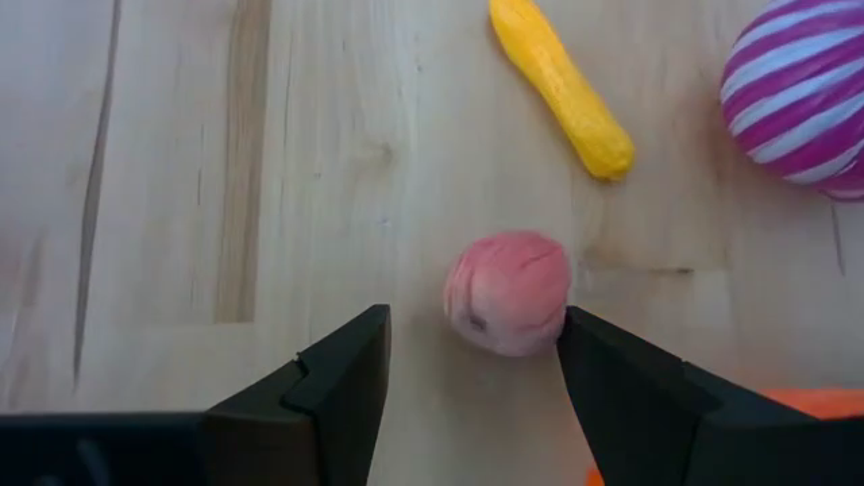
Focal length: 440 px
Query: If the image were rotated 90 degrees counterclockwise, would the pink ball at (508, 281) be above or below the purple striped ball at (793, 74)?
(A) above
(B) below
Result: B
Query: With y measured upward from the image's bottom edge, is the y of the pink ball at (508, 281) greater than the y of the purple striped ball at (793, 74)?
(A) no
(B) yes
Result: A
Query: Would moving the purple striped ball at (793, 74) a bit to the left, as the camera sees it, bring it sideways closer to the pink ball at (508, 281)?
(A) yes
(B) no
Result: A
